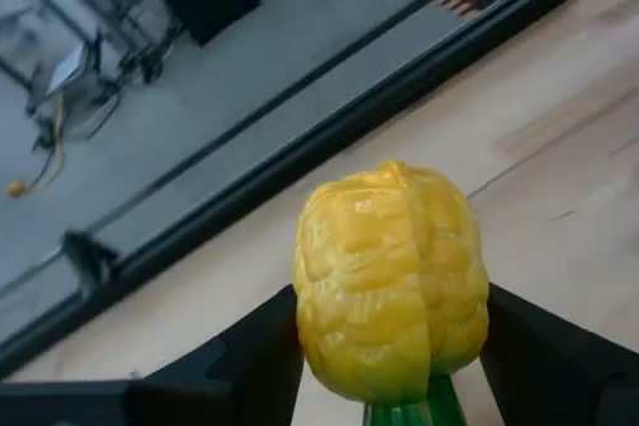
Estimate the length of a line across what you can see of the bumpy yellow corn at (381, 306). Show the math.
Physical span ≈ 4.2 cm
Endpoints: (297, 306), (487, 306)
Span in the image = 487 − 297 = 190 px
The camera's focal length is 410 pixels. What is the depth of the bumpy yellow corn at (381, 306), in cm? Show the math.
Distance from the camera = focal length × physical span ÷ span in the image = 410 × 4.2 ÷ 190 = 9.1 cm
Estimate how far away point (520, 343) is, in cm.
8.0
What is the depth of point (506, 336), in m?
0.086
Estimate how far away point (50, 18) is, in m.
2.508
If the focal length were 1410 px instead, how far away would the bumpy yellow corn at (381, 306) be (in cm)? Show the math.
Distance from the camera = focal length × physical span ÷ span in the image = 1410 × 4.2 ÷ 190 = 31.2 cm
